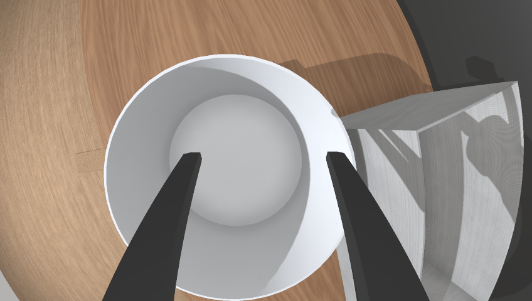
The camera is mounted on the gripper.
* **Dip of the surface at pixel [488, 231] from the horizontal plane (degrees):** 90 deg
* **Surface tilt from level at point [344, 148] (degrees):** 90 deg
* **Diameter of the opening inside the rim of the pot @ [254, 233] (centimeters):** 20 cm
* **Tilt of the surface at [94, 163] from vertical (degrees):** 90 deg
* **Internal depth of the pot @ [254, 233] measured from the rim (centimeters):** 16 cm
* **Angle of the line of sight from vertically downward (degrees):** 8 deg
